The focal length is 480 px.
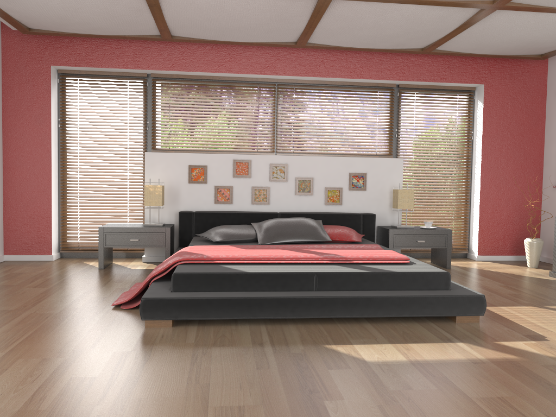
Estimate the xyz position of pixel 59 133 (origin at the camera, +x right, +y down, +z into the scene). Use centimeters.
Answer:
(-243, -84, 537)

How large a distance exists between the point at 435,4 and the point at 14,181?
14.8ft

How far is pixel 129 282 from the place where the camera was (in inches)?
166

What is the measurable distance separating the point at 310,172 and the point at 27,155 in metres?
3.08

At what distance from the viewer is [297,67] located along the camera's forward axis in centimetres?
544

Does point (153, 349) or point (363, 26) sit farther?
point (363, 26)

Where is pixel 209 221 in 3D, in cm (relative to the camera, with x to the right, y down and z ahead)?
(-73, 14, 514)

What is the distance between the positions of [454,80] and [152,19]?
3.47 metres

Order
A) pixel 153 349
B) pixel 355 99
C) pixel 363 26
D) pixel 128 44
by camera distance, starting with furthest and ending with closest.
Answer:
pixel 355 99
pixel 128 44
pixel 363 26
pixel 153 349

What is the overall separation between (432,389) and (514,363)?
0.61m

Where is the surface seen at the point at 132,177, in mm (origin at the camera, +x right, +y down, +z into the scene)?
(-1656, -350, 5491)

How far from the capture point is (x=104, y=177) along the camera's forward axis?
5.45 meters

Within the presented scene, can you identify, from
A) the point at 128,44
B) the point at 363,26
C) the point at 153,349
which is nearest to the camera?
the point at 153,349

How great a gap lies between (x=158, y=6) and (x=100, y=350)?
9.53 ft

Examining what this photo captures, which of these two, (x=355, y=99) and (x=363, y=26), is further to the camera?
(x=355, y=99)

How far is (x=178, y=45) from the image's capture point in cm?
529

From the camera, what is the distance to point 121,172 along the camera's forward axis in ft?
17.9

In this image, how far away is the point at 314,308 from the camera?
299 cm

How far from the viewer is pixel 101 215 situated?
17.9ft

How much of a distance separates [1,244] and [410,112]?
488cm

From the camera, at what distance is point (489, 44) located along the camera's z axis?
4890mm

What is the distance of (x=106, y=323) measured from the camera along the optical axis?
117 inches
